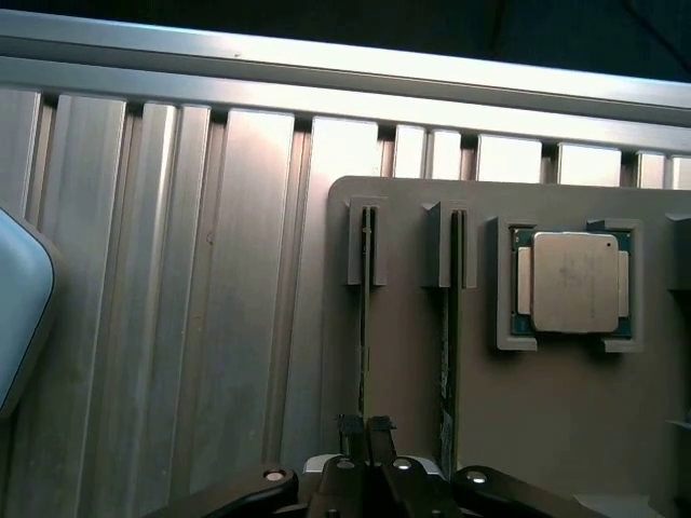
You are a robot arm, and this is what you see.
1. Let me check the distance from the processor chip at (x=567, y=283) to the grey holder at (x=540, y=433).
2.7 inches
2. Depth estimate for the processor chip at (x=567, y=283), please.
7.0 inches
3. How much distance separates the camera from the grey holder at (x=540, y=433)?
7.4 inches
4. How far from the camera would you say the spot at pixel (x=56, y=342) is?
7.5 inches
5. What depth does the camera see the spot at pixel (x=172, y=140) at?
7.8 inches
6. The spot at pixel (x=581, y=223) — depth?
7.7 inches
